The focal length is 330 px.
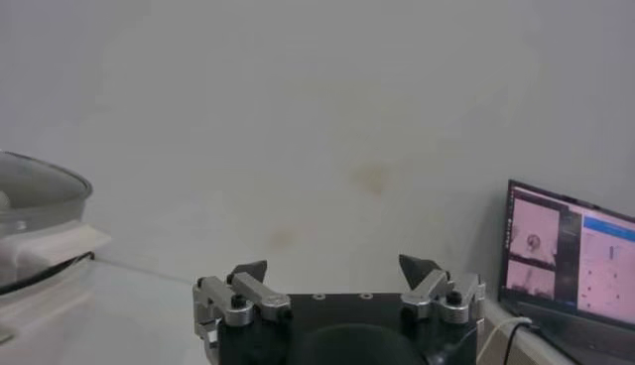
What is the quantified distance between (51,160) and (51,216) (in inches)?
17.76

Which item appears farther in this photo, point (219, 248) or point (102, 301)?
point (219, 248)

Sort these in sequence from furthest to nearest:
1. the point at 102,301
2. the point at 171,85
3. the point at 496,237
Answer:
the point at 496,237 > the point at 171,85 > the point at 102,301

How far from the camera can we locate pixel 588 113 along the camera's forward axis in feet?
2.481

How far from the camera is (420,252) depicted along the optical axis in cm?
74.2

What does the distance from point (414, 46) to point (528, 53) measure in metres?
0.266

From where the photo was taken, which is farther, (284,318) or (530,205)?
(530,205)

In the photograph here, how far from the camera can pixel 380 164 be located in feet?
2.356

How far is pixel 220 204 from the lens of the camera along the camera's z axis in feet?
2.267

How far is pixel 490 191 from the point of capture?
0.749m

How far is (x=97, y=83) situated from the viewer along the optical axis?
644 mm

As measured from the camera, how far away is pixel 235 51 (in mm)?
667

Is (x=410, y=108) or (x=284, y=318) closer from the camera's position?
(x=284, y=318)

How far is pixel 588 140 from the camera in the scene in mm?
763

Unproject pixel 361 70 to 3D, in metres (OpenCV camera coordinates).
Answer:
(0.088, -0.250, 0.695)

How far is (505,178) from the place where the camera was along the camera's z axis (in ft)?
2.458

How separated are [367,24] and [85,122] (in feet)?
1.999

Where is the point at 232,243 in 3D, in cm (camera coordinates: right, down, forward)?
(-18.7, 11.7, 69.9)

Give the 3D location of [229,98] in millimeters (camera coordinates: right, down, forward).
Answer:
(-187, -186, 675)

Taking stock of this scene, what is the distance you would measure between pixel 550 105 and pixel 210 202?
79.3 cm

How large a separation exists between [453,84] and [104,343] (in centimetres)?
78.9

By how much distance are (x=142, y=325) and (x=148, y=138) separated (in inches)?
14.20

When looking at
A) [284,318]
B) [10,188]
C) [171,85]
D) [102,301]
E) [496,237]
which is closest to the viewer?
[284,318]
